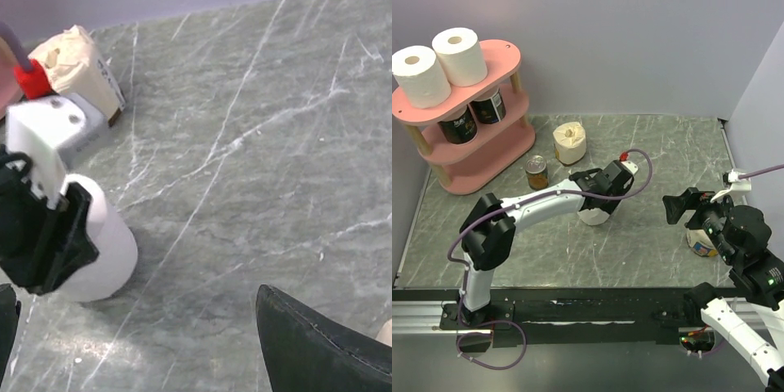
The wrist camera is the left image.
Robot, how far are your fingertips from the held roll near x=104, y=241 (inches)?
Approximately 11.0 inches

